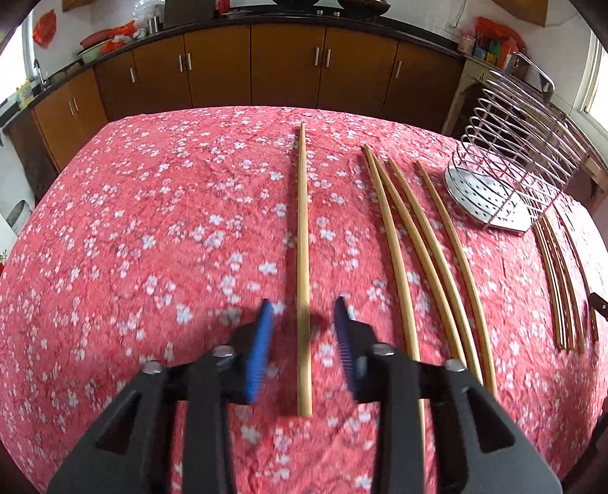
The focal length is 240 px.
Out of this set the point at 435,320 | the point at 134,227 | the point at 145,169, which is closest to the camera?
the point at 435,320

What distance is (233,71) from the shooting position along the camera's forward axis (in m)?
1.01

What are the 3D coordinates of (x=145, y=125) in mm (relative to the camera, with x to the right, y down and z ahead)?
(-221, -169, 250)

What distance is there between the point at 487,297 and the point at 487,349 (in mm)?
44

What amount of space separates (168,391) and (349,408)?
8.7 centimetres

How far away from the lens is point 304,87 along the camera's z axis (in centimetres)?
110.7

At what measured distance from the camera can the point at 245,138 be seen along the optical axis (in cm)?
23.0

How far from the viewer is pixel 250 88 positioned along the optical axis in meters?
1.11

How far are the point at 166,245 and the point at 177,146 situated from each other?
13.6 cm

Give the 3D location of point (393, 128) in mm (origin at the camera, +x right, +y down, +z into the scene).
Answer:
(120, -158, 278)

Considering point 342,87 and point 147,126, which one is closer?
point 147,126

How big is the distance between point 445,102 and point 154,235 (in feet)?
5.14

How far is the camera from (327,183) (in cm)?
19.6

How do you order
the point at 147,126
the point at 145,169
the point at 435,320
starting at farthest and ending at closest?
the point at 147,126, the point at 145,169, the point at 435,320

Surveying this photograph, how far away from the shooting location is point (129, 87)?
977 millimetres

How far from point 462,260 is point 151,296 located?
0.22m

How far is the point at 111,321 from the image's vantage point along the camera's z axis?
0.366 ft

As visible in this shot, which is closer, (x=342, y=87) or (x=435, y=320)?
(x=435, y=320)

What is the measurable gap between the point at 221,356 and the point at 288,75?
1.37 meters

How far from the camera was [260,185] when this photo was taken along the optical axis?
0.620 ft

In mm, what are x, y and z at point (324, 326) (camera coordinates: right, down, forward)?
(11, 44, 127)

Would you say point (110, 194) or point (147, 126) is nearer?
point (110, 194)

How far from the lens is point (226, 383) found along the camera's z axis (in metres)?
0.07
